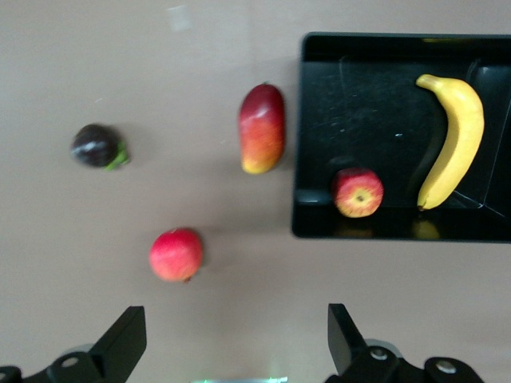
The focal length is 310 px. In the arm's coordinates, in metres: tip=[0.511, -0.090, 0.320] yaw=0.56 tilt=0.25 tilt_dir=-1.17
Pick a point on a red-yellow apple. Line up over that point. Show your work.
Red-yellow apple: at (357, 187)
Spot straight below the gripper: (258, 173)
Gap right in the picture: about 0.133 m
Gap up in the picture: about -0.016 m
Picture right, in the arm's axes = (cos(yaw), sin(yaw)) = (cos(0.56), sin(0.56)) = (0.847, 0.531)
Picture up, in the arm's axes = (-sin(yaw), cos(yaw)) = (-0.531, 0.847)
Move = gap right * picture right + gap up * picture up = 0.133 * (0.847, 0.531) + (-0.016) * (-0.531, 0.847) = (0.121, 0.057) m
Target = tip + move = (0.511, -0.090) + (0.121, 0.057) = (0.632, -0.033) m
Length of the move = sqrt(0.121^2 + 0.057^2) = 0.134 m
Already lined up (within 0.02 m)? 0.134 >= 0.02, so no
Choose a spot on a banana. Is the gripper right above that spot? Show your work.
Banana: at (460, 101)
Spot straight below the gripper: (258, 173)
Gap right in the picture: about 0.267 m
Gap up in the picture: about 0.091 m
Picture right, in the arm's axes = (cos(yaw), sin(yaw)) = (cos(0.56), sin(0.56)) = (0.847, 0.531)
Picture up, in the arm's axes = (-sin(yaw), cos(yaw)) = (-0.531, 0.847)
Move = gap right * picture right + gap up * picture up = 0.267 * (0.847, 0.531) + 0.091 * (-0.531, 0.847) = (0.178, 0.219) m
Target = tip + move = (0.511, -0.090) + (0.178, 0.219) = (0.689, 0.129) m
Length of the move = sqrt(0.178^2 + 0.219^2) = 0.282 m
Lined up (within 0.02 m)? 0.282 >= 0.02, so no
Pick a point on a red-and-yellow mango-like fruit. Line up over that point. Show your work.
Red-and-yellow mango-like fruit: at (261, 119)
Spot straight below the gripper: (258, 173)
Gap right in the picture: about 0.007 m
Gap up in the picture: about 0.075 m
Picture right, in the arm's axes = (cos(yaw), sin(yaw)) = (cos(0.56), sin(0.56)) = (0.847, 0.531)
Picture up, in the arm's axes = (-sin(yaw), cos(yaw)) = (-0.531, 0.847)
Move = gap right * picture right + gap up * picture up = 0.007 * (0.847, 0.531) + 0.075 * (-0.531, 0.847) = (-0.034, 0.067) m
Target = tip + move = (0.511, -0.090) + (-0.034, 0.067) = (0.477, -0.023) m
Length of the move = sqrt((-0.034)^2 + 0.067^2) = 0.075 m
Already lined up (within 0.02 m)? 0.075 >= 0.02, so no
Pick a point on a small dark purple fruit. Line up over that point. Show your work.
Small dark purple fruit: at (98, 147)
Spot straight below the gripper: (258, 173)
Gap right in the picture: about -0.215 m
Gap up in the picture: about 0.043 m
Picture right, in the arm's axes = (cos(yaw), sin(yaw)) = (cos(0.56), sin(0.56)) = (0.847, 0.531)
Picture up, in the arm's axes = (-sin(yaw), cos(yaw)) = (-0.531, 0.847)
Move = gap right * picture right + gap up * picture up = -0.215 * (0.847, 0.531) + 0.043 * (-0.531, 0.847) = (-0.205, -0.078) m
Target = tip + move = (0.511, -0.090) + (-0.205, -0.078) = (0.306, -0.168) m
Length of the move = sqrt((-0.205)^2 + (-0.078)^2) = 0.219 m
Already lined up (within 0.02 m)? 0.219 >= 0.02, so no
